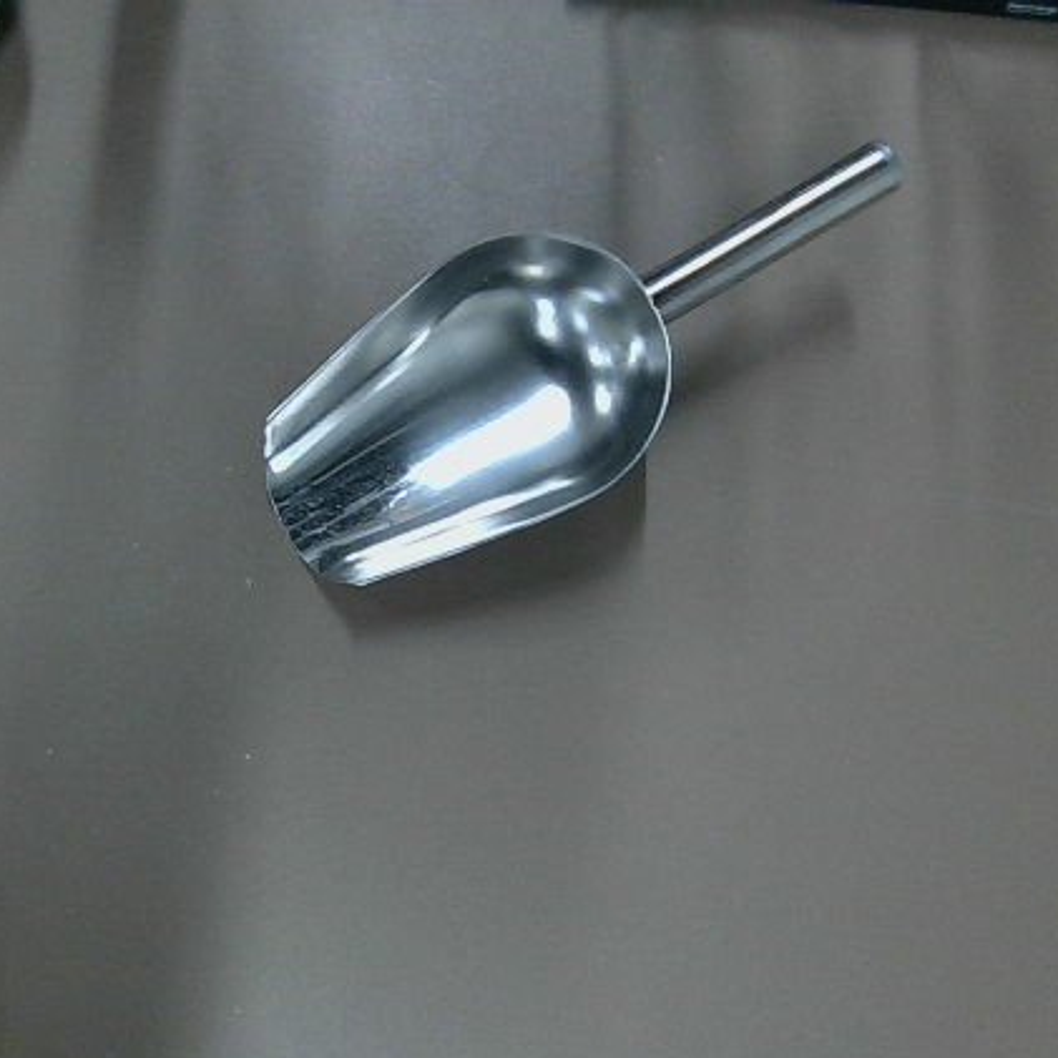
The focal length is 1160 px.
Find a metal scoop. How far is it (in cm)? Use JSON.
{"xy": [496, 400], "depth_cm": 40.5}
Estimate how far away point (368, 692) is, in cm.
41.6
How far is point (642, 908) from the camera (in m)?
0.41
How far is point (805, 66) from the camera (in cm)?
45.1
